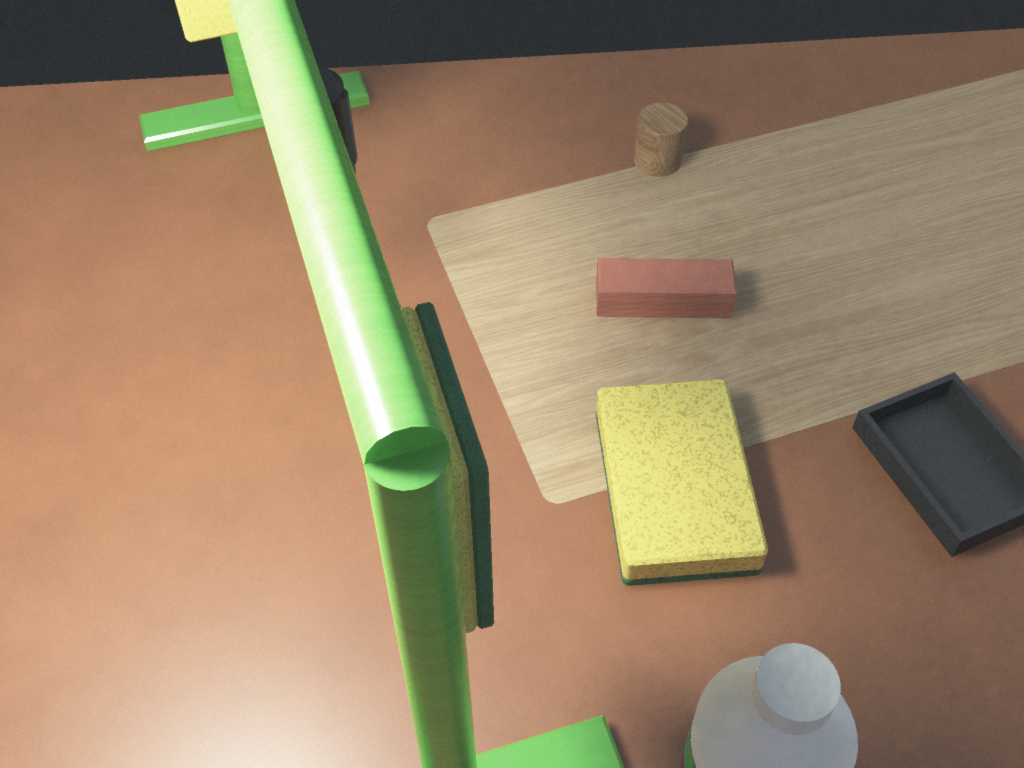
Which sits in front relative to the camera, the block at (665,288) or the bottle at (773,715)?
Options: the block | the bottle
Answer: the bottle
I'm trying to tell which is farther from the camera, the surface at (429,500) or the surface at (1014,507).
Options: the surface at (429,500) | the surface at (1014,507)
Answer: the surface at (1014,507)
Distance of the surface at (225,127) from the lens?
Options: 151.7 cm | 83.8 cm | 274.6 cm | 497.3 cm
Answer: 83.8 cm
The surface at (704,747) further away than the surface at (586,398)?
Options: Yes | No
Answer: No
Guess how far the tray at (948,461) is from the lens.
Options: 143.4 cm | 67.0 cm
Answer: 67.0 cm
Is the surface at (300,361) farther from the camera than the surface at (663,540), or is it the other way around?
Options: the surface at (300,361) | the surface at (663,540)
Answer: the surface at (300,361)
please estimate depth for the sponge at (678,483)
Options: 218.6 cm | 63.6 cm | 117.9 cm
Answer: 63.6 cm
